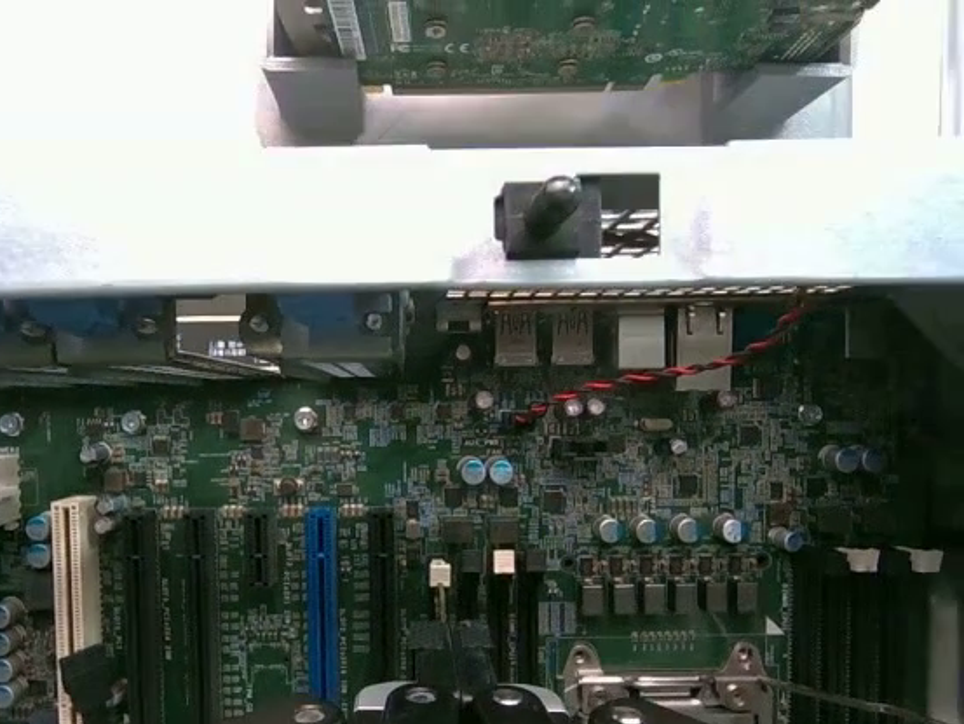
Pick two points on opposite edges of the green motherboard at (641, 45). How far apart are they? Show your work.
Real size ≈ 14.5 cm
Endpoints: (339, 45), (835, 45)
Apparent size = 835 - 339 = 496 px
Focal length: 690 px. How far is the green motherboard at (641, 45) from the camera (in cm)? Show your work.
Distance = focal length × real size / apparent size = 690 × 14.5 / 496 = 20.2 cm
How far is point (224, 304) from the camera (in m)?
0.128
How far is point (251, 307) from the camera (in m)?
0.124
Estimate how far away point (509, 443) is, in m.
0.236
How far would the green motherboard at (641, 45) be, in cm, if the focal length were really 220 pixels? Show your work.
Distance = focal length × real size / apparent size = 220 × 14.5 / 496 = 6.4 cm
